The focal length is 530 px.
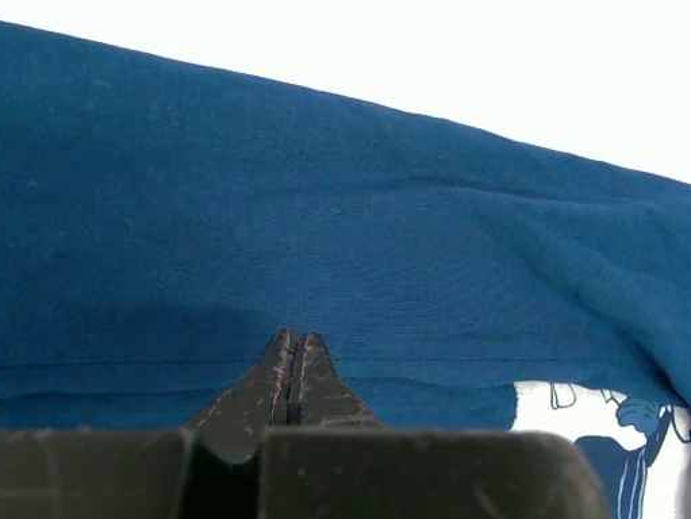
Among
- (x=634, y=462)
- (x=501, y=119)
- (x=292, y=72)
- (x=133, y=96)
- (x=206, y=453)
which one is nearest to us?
(x=206, y=453)

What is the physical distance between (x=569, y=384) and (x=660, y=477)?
8.1 centimetres

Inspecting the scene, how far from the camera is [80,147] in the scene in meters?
0.160

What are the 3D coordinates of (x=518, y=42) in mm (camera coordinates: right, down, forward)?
(68, -86, 216)

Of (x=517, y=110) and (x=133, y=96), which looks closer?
(x=133, y=96)

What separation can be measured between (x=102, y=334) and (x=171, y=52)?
0.306ft

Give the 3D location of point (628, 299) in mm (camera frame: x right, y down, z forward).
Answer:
(120, 17, 231)

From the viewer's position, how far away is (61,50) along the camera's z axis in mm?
156

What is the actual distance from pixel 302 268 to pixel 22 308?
0.090 meters

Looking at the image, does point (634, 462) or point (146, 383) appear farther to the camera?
point (634, 462)

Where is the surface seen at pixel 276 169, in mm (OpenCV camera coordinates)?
(-24, -30, 181)

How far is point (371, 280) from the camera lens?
0.195 meters

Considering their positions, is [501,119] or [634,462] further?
[634,462]

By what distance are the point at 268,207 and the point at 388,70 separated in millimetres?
68

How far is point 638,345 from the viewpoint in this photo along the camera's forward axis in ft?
0.788

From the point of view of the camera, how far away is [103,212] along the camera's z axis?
0.163 meters

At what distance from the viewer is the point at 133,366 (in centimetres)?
16.9

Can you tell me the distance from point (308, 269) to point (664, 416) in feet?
0.646

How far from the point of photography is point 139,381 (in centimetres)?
17.0

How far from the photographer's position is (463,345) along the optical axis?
0.691ft

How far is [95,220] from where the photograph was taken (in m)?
0.163

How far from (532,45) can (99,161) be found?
0.170m

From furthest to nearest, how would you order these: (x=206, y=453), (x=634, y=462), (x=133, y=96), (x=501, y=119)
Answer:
1. (x=634, y=462)
2. (x=501, y=119)
3. (x=133, y=96)
4. (x=206, y=453)
